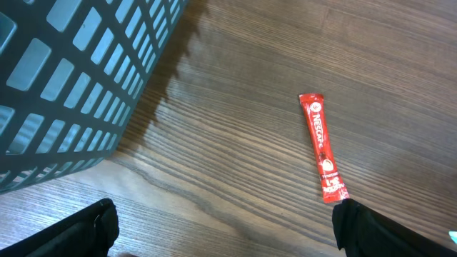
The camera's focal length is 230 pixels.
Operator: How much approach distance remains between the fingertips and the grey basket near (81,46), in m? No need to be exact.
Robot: 0.09 metres
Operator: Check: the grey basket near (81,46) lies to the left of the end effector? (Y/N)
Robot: Y
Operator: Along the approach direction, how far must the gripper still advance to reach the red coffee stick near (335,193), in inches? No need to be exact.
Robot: 7 inches
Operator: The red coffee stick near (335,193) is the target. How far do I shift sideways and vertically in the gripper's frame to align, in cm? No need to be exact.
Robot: 15 centimetres right; 14 centimetres down
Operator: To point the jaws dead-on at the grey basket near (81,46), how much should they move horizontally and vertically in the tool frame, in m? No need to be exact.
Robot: 0.10 metres left; 0.06 metres up
